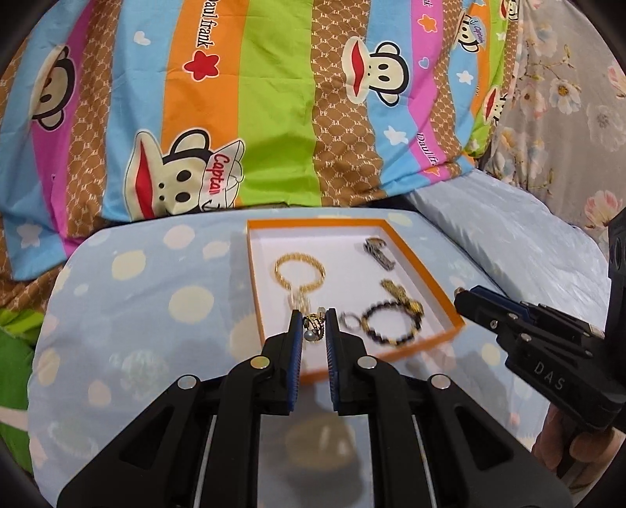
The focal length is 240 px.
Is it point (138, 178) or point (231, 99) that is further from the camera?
point (231, 99)

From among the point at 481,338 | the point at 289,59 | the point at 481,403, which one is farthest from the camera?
the point at 289,59

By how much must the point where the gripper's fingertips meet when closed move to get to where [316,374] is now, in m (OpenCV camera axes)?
(0.003, 0.063, 0.046)

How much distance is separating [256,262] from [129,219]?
0.253 m

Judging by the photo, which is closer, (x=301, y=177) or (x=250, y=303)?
(x=250, y=303)

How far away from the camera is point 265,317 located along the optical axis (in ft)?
0.741

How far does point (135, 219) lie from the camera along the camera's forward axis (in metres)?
0.323

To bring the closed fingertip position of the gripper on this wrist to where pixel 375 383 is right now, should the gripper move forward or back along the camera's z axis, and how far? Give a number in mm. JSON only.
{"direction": "back", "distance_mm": 68}

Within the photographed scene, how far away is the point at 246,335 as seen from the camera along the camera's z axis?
208 mm

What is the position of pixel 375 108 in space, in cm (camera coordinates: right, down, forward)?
(14.4, -33.6, 47.0)

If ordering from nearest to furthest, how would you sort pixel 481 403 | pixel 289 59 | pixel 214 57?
pixel 481 403, pixel 214 57, pixel 289 59

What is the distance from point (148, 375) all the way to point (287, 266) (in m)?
0.196

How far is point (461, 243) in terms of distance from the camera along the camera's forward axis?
1.259ft

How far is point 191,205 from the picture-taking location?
35.1cm

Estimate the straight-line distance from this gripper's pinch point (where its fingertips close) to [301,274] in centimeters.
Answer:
15.0

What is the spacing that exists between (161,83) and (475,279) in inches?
23.95

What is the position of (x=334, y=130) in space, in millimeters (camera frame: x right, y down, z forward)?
(43, -248, 439)

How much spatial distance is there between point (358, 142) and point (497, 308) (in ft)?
1.408

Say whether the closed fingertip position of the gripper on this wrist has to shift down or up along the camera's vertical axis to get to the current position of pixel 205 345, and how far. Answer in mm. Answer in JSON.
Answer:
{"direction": "down", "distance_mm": 48}

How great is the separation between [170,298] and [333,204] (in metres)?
0.323

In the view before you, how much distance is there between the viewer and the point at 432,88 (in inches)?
20.15

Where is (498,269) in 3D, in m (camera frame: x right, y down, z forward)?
(0.311, 0.026, 0.316)

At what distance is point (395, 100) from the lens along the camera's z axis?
47.8 cm

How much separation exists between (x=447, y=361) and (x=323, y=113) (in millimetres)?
469

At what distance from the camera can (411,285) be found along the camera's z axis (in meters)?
0.295

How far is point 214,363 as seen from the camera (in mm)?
180

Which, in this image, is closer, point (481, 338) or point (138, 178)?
point (481, 338)
